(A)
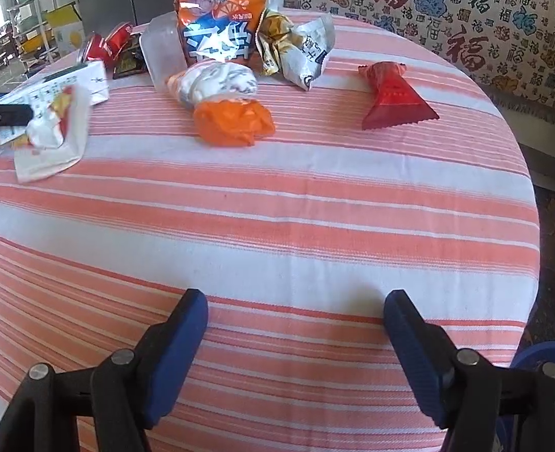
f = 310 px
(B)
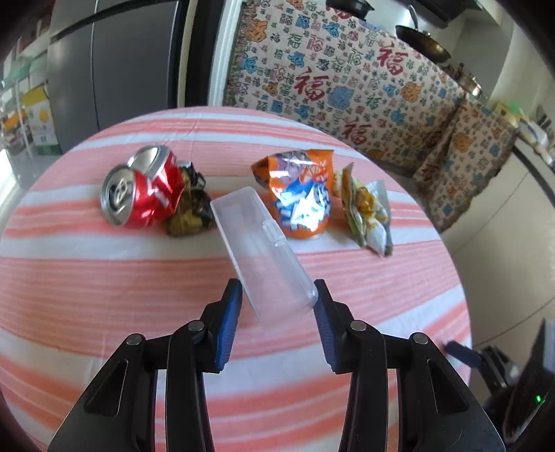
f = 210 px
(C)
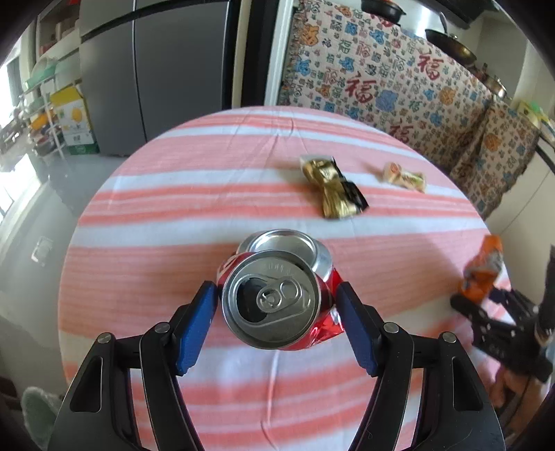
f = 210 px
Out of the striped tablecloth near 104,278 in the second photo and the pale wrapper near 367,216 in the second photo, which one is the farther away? pale wrapper
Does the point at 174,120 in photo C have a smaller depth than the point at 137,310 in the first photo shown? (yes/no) no
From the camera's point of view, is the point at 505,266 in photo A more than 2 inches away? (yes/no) yes
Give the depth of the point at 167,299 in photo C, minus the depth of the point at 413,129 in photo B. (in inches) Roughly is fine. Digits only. -23
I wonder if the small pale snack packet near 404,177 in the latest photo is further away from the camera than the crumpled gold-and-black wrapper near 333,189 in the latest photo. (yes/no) yes
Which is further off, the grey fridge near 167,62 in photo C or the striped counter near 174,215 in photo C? grey fridge
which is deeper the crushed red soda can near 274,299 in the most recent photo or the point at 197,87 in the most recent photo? point at 197,87 in the most recent photo
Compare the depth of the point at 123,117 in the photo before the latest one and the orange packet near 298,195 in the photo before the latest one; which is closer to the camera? orange packet near 298,195 in the photo before the latest one
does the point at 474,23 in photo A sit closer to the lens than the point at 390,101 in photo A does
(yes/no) no
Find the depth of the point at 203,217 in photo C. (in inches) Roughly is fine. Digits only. 8
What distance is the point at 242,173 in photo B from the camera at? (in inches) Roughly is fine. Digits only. 10
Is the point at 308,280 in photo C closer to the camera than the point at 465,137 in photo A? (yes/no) yes
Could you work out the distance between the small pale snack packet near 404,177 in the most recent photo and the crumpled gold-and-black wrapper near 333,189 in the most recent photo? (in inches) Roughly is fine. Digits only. 6
